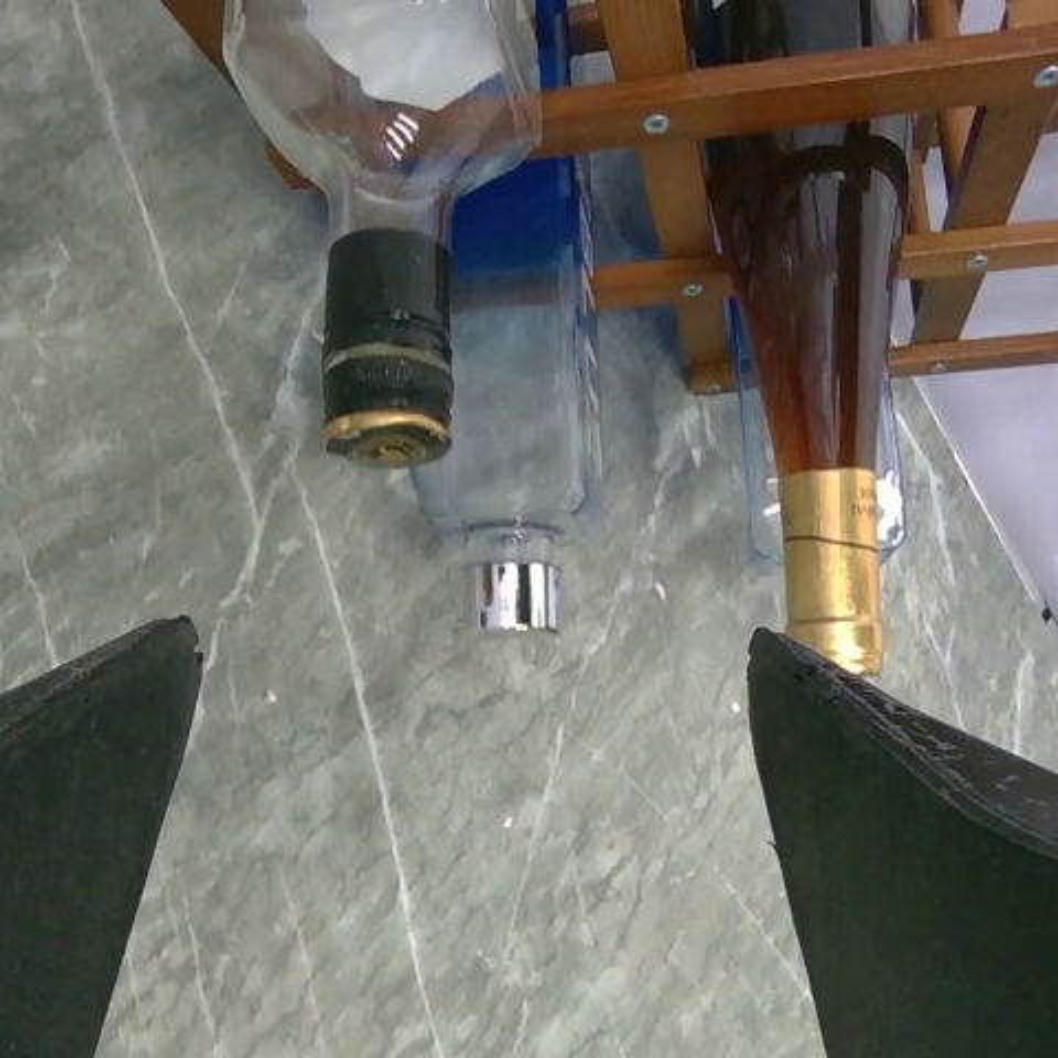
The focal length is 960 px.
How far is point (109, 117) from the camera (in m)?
0.345
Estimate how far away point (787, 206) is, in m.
0.302
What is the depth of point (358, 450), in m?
0.211
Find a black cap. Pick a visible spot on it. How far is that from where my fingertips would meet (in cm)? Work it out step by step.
Where the fingertips would meet: at (470, 647), depth ≈ 14.9 cm
Black cap: at (391, 265), depth ≈ 20.9 cm
Forward = object depth - fingertip depth = 20.9 - 14.9 = 6.0 cm
Right of the fingertips ≈ -2.0 cm
Down from the fingertips ≈ -7.7 cm
Straight-line distance = sqrt(forward^2 + right^2 + down^2) = sqrt(6.0^2 + (-2.0)^2 + (-7.7)^2) = 10.0 cm
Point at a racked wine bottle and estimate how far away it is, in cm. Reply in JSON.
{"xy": [805, 181], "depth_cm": 30.0}
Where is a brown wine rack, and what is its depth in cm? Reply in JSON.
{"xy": [988, 82], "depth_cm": 25.4}
